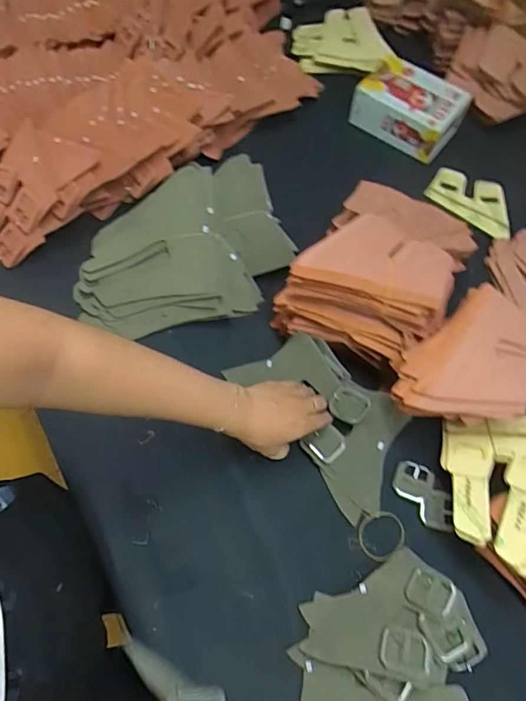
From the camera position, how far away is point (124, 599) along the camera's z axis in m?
0.513

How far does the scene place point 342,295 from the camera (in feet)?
1.763

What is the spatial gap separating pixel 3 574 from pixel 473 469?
1.561 feet

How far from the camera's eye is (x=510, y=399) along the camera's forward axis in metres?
0.515

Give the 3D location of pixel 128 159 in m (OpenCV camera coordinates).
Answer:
(-0.186, -0.264, 0.650)

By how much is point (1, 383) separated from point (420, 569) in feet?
1.490

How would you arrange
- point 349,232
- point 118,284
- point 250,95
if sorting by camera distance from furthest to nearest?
point 250,95 → point 118,284 → point 349,232

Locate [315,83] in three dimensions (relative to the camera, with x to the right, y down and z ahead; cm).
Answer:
(9.2, -46.8, 82.4)

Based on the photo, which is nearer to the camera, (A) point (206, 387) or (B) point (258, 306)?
(A) point (206, 387)

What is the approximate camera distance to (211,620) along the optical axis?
513 mm

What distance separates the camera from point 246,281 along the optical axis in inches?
25.81

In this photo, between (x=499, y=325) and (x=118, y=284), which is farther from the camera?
(x=118, y=284)

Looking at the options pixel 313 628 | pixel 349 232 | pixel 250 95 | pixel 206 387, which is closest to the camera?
pixel 206 387

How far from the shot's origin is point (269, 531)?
21.81 inches

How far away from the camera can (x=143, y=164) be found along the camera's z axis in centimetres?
67.2

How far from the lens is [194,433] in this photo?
59.9cm

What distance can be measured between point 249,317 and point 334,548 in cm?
31.8

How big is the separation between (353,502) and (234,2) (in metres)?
0.830

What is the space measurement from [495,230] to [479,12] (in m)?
0.353

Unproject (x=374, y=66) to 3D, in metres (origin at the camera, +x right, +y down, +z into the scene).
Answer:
(0.190, -0.486, 0.802)

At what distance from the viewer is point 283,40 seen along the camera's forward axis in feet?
2.865

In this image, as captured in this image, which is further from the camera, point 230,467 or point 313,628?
point 230,467

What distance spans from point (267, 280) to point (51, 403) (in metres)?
0.386
